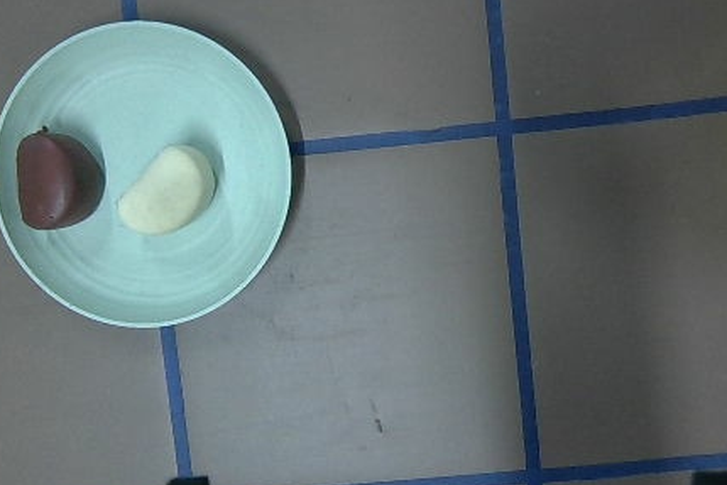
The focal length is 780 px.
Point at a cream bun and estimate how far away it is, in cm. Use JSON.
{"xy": [168, 190], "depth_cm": 49.5}
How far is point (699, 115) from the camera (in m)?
0.517
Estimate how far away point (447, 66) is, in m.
0.524
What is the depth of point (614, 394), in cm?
53.2
